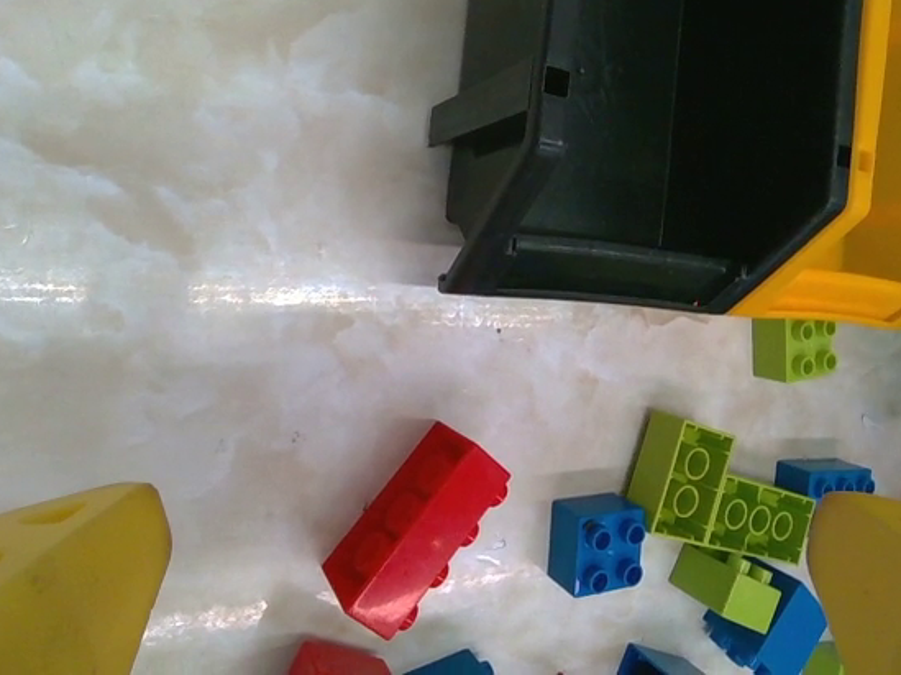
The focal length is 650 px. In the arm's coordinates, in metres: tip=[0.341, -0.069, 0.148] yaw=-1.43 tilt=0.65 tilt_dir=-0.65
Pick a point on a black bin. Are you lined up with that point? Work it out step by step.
Black bin: at (658, 84)
Going straight down, the gripper lands at: (292, 384)
Error right in the image ≈ 0.148 m
Error up in the image ≈ 0.117 m
Image right, in the arm's axes = (cos(yaw), sin(yaw)) = (cos(-1.43), sin(-1.43)) = (0.140, -0.990)
Image up, in the arm's axes = (-sin(yaw), cos(yaw)) = (0.990, 0.140)
Move = error right * image right + error up * image up = 0.148 * (0.140, -0.990) + 0.117 * (0.990, 0.140) = (0.137, -0.130) m
New position = tip + move = (0.341, -0.069) + (0.137, -0.130) = (0.478, -0.199) m
Distance to move = sqrt(0.137^2 + (-0.130)^2) = 0.189 m
Lined up (within 0.02 m)? 0.189 >= 0.02, so no
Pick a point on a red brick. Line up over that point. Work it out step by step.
Red brick: at (416, 528)
Going straight down, the gripper lands at: (292, 384)
Error right in the image ≈ 0.032 m
Error up in the image ≈ -0.043 m
Image right, in the arm's axes = (cos(yaw), sin(yaw)) = (cos(-1.43), sin(-1.43)) = (0.140, -0.990)
Image up, in the arm's axes = (-sin(yaw), cos(yaw)) = (0.990, 0.140)
Move = error right * image right + error up * image up = 0.032 * (0.140, -0.990) + (-0.043) * (0.990, 0.140) = (-0.038, -0.038) m
New position = tip + move = (0.341, -0.069) + (-0.038, -0.038) = (0.303, -0.107) m
Distance to move = sqrt((-0.038)^2 + (-0.038)^2) = 0.054 m
Lined up before moving (within 0.02 m)? 0.054 >= 0.02, so no
